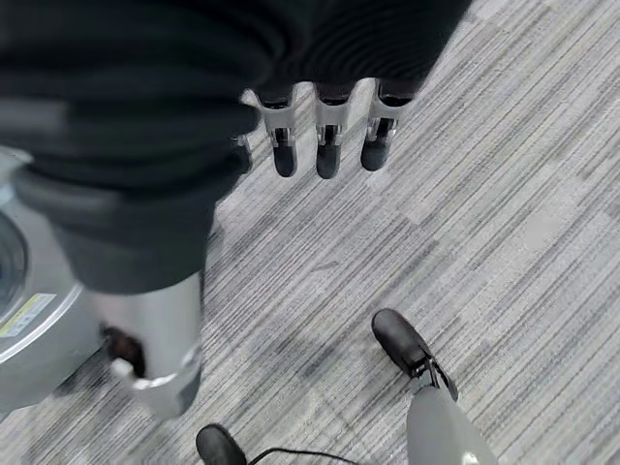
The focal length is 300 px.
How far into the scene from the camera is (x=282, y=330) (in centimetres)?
60.1

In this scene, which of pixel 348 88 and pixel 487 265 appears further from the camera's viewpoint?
pixel 487 265

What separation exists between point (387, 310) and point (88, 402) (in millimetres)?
644

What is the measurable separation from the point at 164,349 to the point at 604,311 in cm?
70.5

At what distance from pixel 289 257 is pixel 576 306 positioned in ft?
1.70

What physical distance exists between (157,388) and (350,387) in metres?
0.49

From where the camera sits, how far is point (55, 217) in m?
0.06

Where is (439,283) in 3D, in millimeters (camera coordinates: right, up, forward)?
(270, -70, 572)

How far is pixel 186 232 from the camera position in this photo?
6.8 centimetres

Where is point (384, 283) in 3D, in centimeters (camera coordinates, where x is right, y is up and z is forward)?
(17.2, -7.2, 58.8)

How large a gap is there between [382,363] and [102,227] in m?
0.58

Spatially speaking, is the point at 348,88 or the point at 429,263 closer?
the point at 348,88

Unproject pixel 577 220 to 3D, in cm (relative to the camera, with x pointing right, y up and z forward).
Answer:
(51.3, 4.6, 55.3)

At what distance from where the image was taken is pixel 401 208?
2.015 feet

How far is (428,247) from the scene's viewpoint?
0.59m

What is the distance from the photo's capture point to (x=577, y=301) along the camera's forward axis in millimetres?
528

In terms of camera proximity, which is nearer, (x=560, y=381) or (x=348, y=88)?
(x=348, y=88)

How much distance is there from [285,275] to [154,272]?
1.809ft

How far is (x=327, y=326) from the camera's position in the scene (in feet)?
1.93

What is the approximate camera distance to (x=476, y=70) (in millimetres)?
649

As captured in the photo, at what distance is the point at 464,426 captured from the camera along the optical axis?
0.943ft
